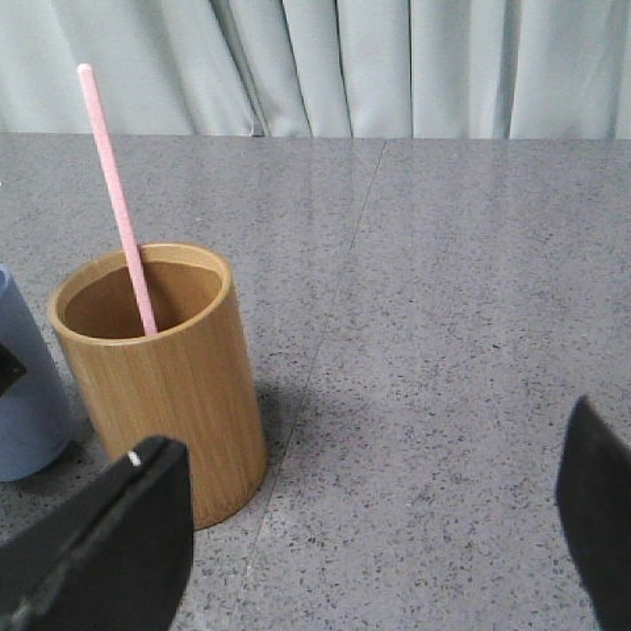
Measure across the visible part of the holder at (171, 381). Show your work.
Physical span ≈ 7.7 cm
Opposite edges: (85, 405), (249, 369)
Span in pixels = √((249 − 85)² + (405 − 369)²) = 168 px
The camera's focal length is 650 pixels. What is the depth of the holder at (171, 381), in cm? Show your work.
Distance from the camera = focal length × physical span ÷ span in pixels = 650 × 7.7 ÷ 168 = 29.8 cm
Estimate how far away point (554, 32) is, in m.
0.66
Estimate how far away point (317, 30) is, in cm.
69.4
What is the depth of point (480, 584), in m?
0.31
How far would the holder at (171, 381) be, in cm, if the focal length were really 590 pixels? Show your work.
Distance from the camera = focal length × physical span ÷ span in pixels = 590 × 7.7 ÷ 168 = 27.0 cm
